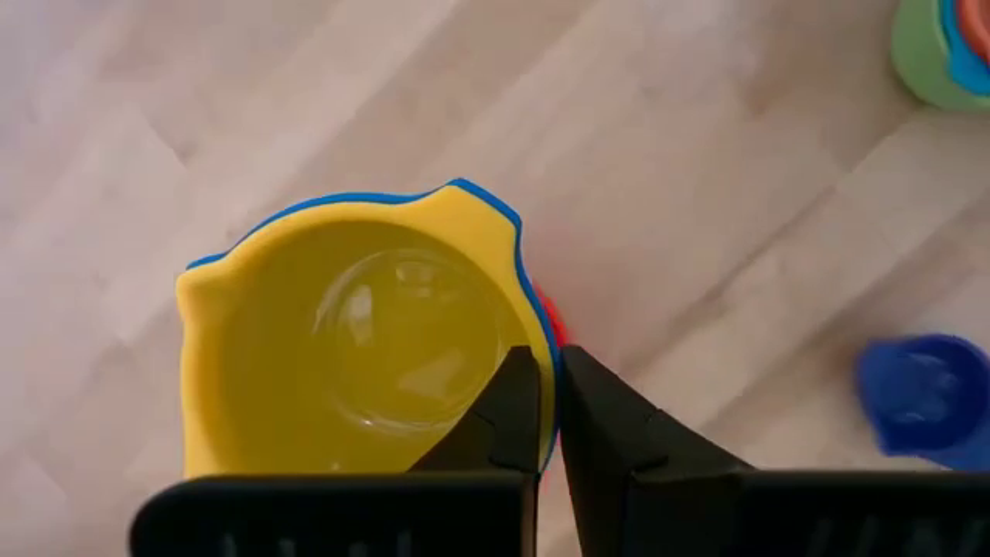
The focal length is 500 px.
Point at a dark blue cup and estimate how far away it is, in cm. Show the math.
Location: (922, 373)
Edge pixels: (923, 336), (923, 457)
Span in the image = 457 - 336 = 121 px
Real span ~ 5.3 cm
Distance from the camera = focal length * real span / span in the image = 500 * 5.3 / 121 = 21.9 cm
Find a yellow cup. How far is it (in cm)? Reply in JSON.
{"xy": [359, 314], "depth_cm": 13.0}
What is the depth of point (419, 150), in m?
0.254
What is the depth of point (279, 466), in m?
0.114
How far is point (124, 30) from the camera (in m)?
0.269
